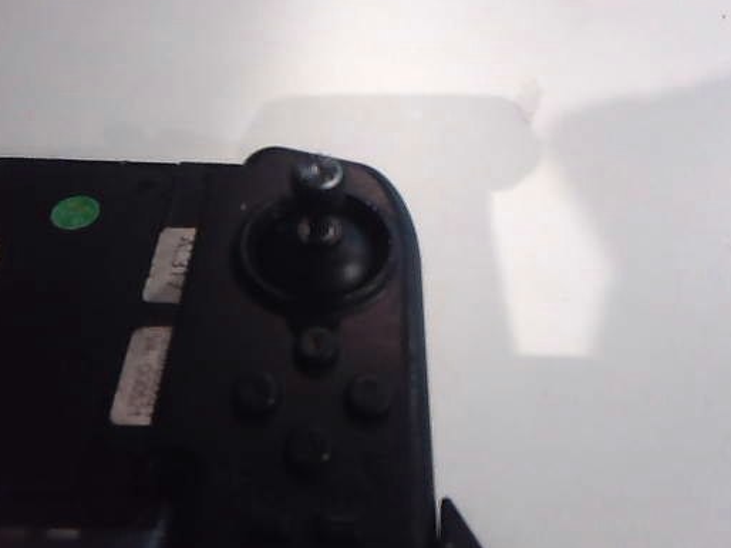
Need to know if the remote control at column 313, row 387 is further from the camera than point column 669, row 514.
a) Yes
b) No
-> b) No
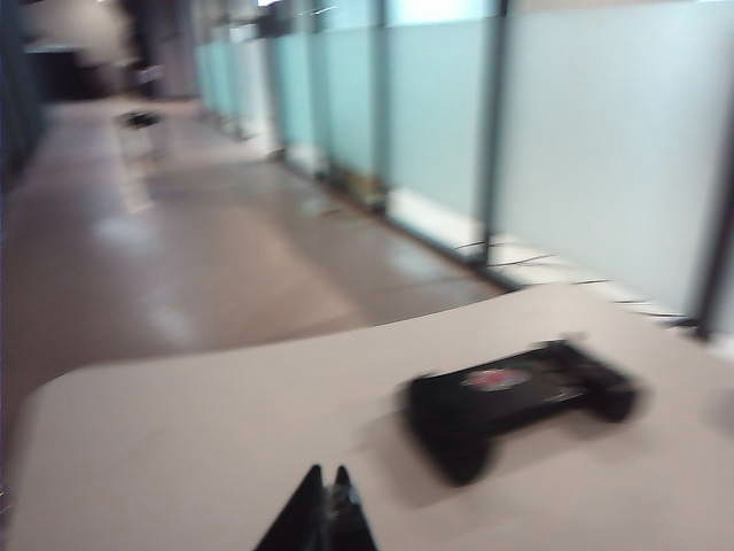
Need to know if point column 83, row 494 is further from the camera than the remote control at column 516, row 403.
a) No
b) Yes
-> a) No
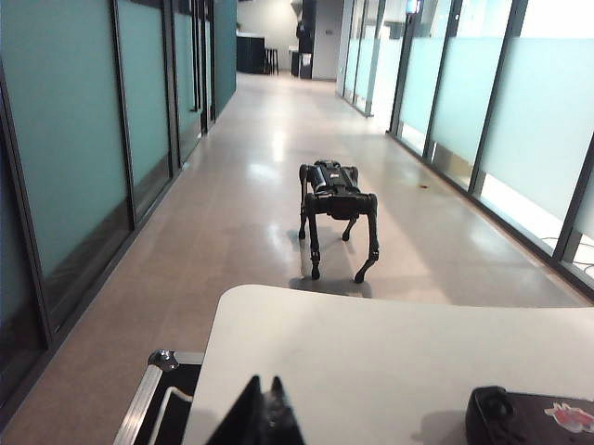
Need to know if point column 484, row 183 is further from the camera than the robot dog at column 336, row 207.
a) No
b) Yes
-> b) Yes
